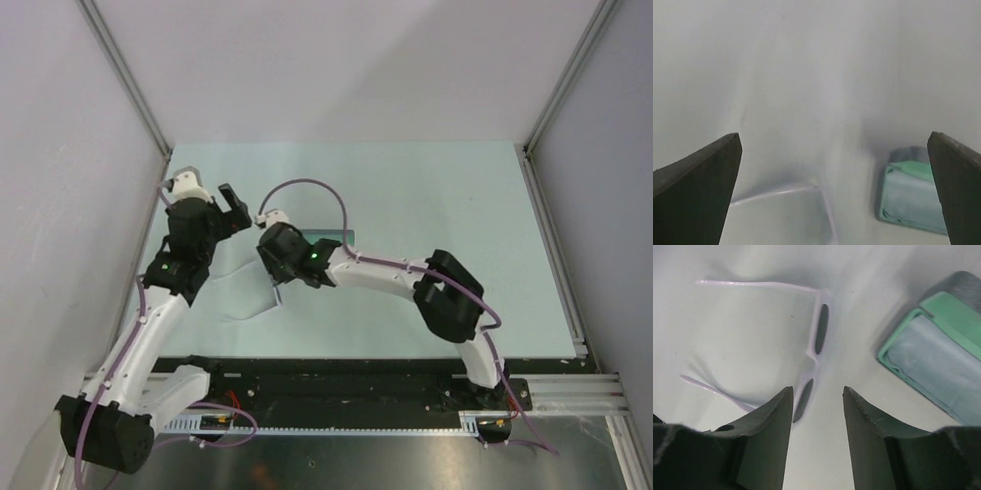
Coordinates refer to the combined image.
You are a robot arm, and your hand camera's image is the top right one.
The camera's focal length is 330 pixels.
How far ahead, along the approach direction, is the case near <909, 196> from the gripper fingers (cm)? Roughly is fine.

Ignoring sideways offset, the case near <909, 196> is ahead of the fingertips along the gripper's axis by 8 centimetres.

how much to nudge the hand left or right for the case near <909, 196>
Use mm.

Laterally, the case near <909, 196> lies away from the gripper tips by 91 millimetres to the right.

